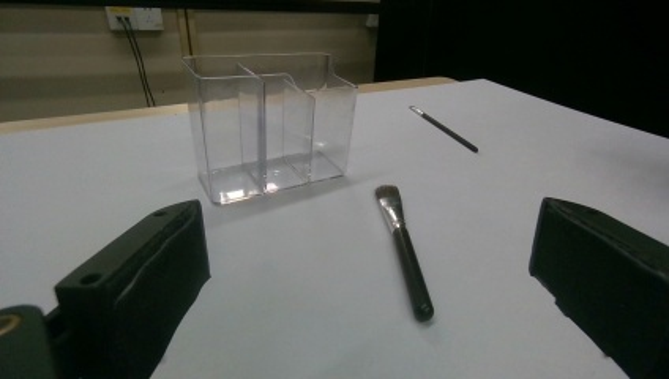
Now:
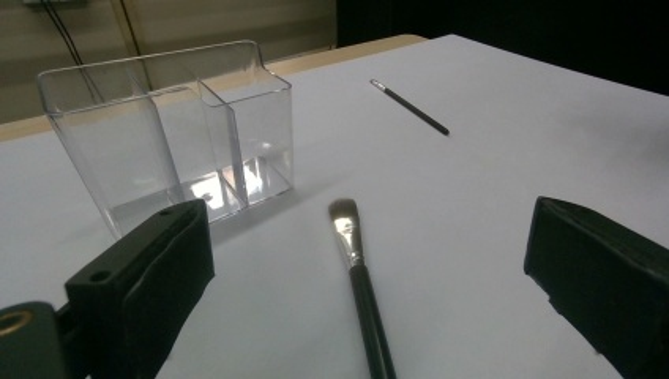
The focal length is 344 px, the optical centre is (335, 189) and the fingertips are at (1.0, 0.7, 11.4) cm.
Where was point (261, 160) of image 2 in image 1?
[317, 153]
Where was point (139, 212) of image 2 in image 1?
[228, 176]
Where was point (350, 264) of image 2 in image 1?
[394, 227]
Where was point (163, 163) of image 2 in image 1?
[258, 139]
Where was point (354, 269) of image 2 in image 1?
[397, 231]
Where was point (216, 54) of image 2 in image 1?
[300, 60]
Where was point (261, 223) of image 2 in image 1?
[319, 195]
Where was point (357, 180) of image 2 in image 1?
[399, 175]
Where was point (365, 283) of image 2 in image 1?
[406, 241]
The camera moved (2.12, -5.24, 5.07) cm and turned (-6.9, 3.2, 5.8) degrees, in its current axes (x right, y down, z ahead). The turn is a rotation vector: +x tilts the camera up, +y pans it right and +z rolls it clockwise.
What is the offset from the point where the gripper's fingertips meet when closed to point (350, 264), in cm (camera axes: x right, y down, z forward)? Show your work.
Match in image 1: (394, 227)
Lens distortion: small
Corrected for the turn = (394, 227) rotated by (6.9, -3.2, -5.8) degrees = (376, 180)
Parallax in y = 180 − 264 = -84 px
Pixels from centre = 180 − 189 = -9 px
Depth = (focal length × move down − pixels from centre × move ahead) / parallax = (344 × (-5.24) − (-9) × 5.07) / (-84) = (-1802.56 − (-45.63)) / (-84) = -1756.93 / (-84) = 20.9 cm
Right of the camera = (x − centre x) × depth / focal length = (350 − 335) × 20.9 / 344 = 0.9 cm
Down from the camera = (y − centre y) × depth / focal length = (264 − 189) × 20.9 / 344 = 4.6 cm
Offset = (right, down, depth) − fingertips = (0.9, 4.6, 20.9) − (1.0, 0.7, 11.4) = (-0.1, 3.9, 9.5) cm
Would the fingertips close on that exact spot? no
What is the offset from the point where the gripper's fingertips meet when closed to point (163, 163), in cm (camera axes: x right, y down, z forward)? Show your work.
Match in image 1: (258, 139)
Lens distortion: small
Corrected for the turn = (258, 139) rotated by (6.9, -3.2, -5.8) degrees = (228, 104)
Parallax in x = 228 − 163 = 65 px
Pixels from centre = 228 − 335 = -107 px
Depth = (focal length × move right − pixels from centre × move ahead) / parallax = (344 × 2.12 − (-107) × 5.07) / 65 = (729.28 − (-542.49)) / 65 = 1271.77 / 65 = 19.6 cm
Right of the camera = (x − centre x) × depth / focal length = (163 − 335) × 19.6 / 344 = -9.8 cm
Down from the camera = (y − centre y) × depth / focal length = (163 − 189) × 19.6 / 344 = -1.5 cm
Offset = (right, down, depth) − fingertips = (-9.8, -1.5, 19.6) − (1.0, 0.7, 11.4) = (-10.8, -2.2, 8.2) cm
Would the fingertips close on that exact spot? no
